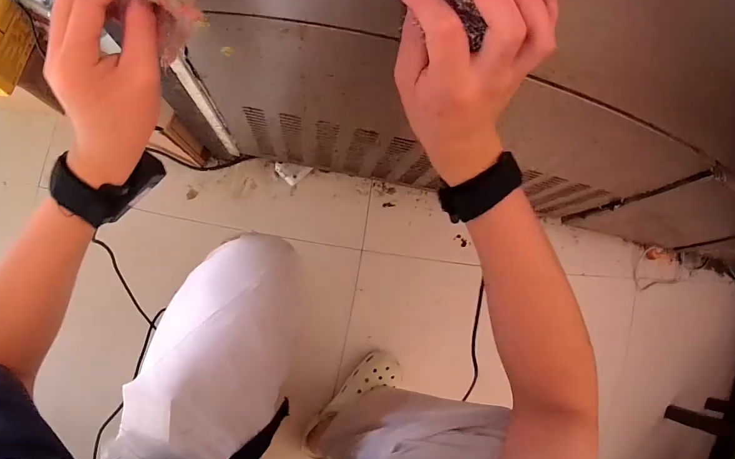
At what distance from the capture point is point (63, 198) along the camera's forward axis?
0.650 feet

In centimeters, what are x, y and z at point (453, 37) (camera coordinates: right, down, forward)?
(4.9, -9.4, 17.5)

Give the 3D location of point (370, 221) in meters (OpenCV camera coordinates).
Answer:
(0.006, -0.016, 0.771)

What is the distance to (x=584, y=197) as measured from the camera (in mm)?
569

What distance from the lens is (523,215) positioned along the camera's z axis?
0.274 meters

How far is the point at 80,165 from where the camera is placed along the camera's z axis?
0.659 feet

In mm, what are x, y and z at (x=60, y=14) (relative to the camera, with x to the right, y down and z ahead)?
(-164, -118, 135)

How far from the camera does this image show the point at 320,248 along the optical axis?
0.762 metres

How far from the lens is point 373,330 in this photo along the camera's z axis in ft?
2.476

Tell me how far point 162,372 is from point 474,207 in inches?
14.71

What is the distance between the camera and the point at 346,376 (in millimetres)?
733

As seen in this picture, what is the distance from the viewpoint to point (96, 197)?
0.681 ft

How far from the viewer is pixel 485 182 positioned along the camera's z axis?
27.5 centimetres
